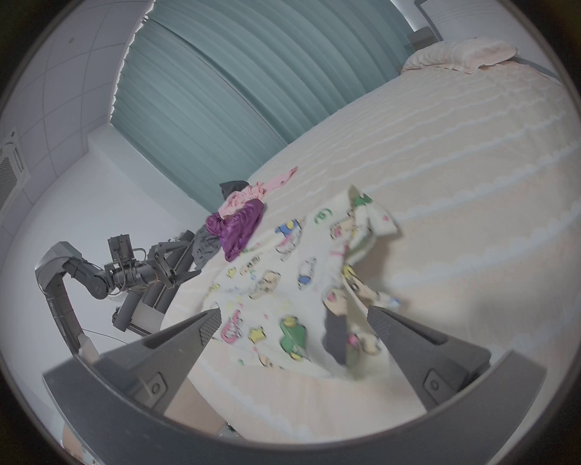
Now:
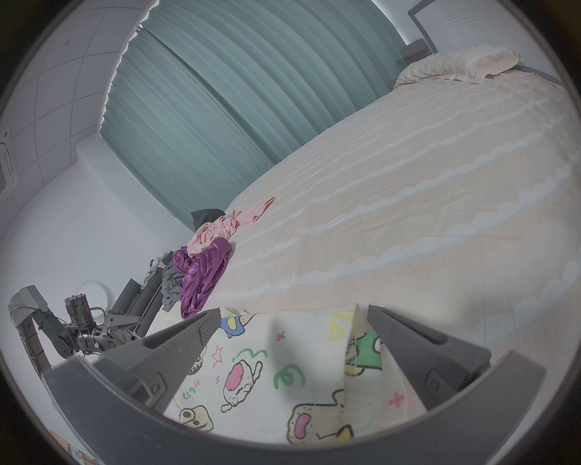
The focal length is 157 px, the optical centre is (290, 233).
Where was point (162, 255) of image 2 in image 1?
[179, 235]
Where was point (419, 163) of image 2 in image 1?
[406, 134]
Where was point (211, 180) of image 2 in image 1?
[226, 161]
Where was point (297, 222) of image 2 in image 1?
[322, 177]
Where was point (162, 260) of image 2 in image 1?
[178, 239]
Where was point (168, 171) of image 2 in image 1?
[183, 154]
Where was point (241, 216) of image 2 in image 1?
[267, 184]
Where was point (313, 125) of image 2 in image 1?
[325, 106]
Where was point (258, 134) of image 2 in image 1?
[273, 115]
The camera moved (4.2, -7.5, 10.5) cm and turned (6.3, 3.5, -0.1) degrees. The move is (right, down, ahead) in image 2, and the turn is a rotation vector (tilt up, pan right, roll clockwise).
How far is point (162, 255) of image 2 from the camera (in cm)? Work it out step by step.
In image 1: (179, 235)
Lens distortion: too large to triangulate
Estimated depth: about 190.9 cm
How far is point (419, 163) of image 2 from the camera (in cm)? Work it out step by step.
In image 1: (406, 134)
Lens distortion: too large to triangulate
Estimated depth: about 16.4 cm
